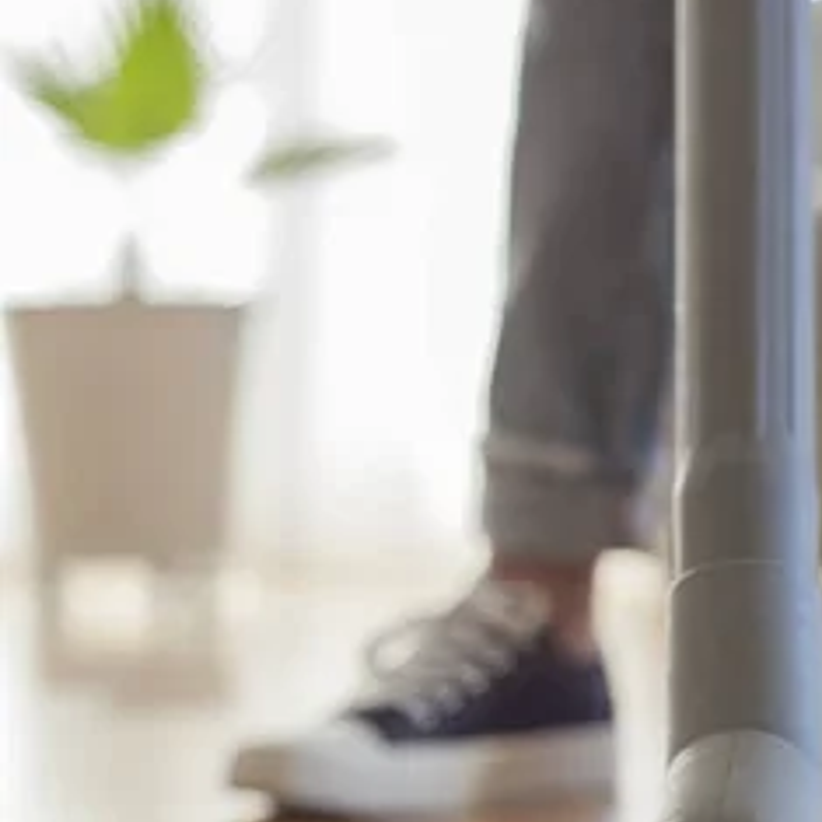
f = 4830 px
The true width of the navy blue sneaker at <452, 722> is 11 cm.
